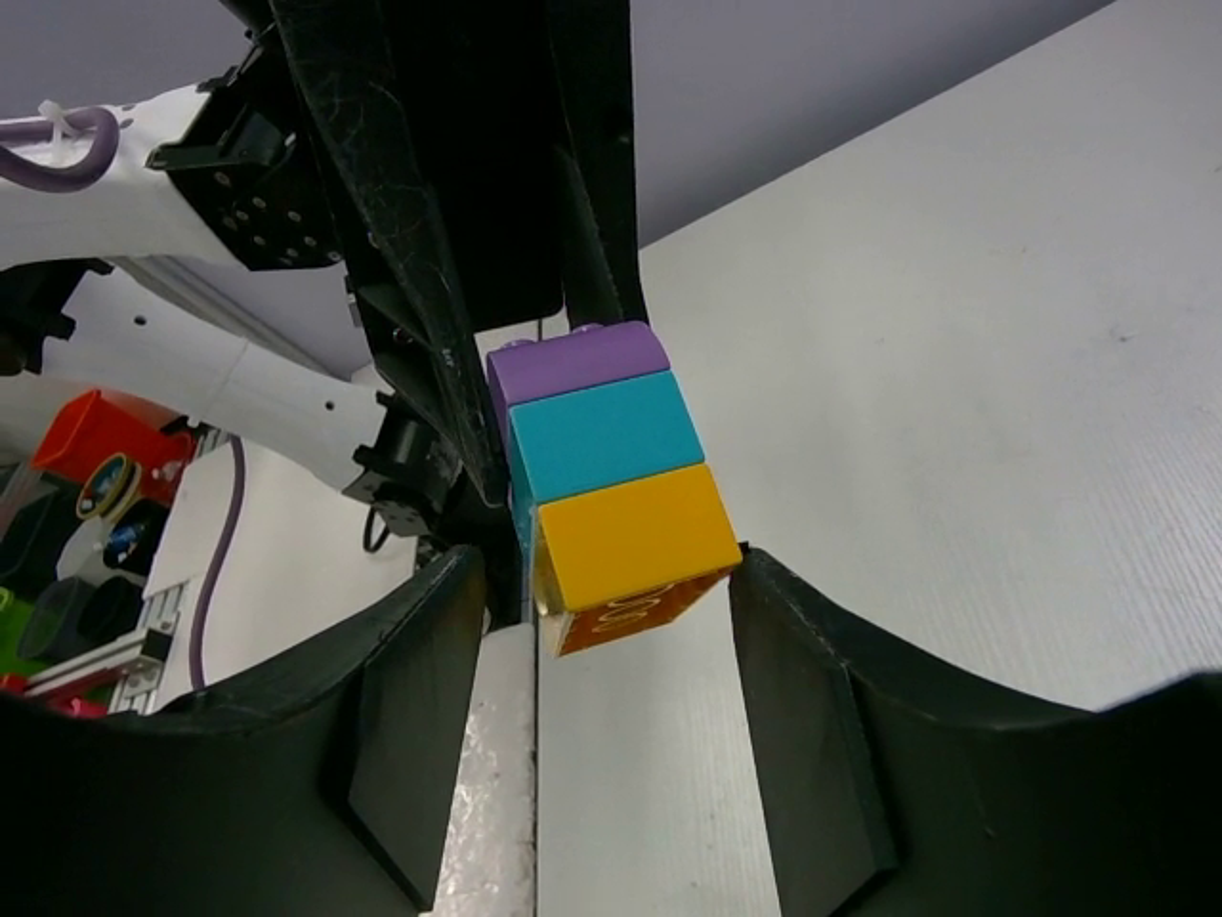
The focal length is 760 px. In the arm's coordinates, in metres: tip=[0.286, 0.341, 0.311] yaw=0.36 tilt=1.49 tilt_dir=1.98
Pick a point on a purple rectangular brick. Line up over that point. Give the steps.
Purple rectangular brick: at (527, 371)
Where the gripper would land: (604, 560)
Offset right in the picture ~ 0.002 m
Offset up in the picture ~ 0.024 m
Picture right, in the arm's axes = (cos(yaw), sin(yaw)) = (cos(0.36), sin(0.36)) = (0.936, 0.352)
Picture up, in the arm's axes = (-sin(yaw), cos(yaw)) = (-0.352, 0.936)
Move = offset right * picture right + offset up * picture up = 0.002 * (0.936, 0.352) + 0.024 * (-0.352, 0.936) = (-0.007, 0.023) m
Target = tip + move = (0.286, 0.341) + (-0.007, 0.023) = (0.279, 0.364) m
Length of the move = sqrt((-0.007)**2 + 0.023**2) = 0.024 m
Already lined up (within 0.02 m)? 0.024 >= 0.02, so no
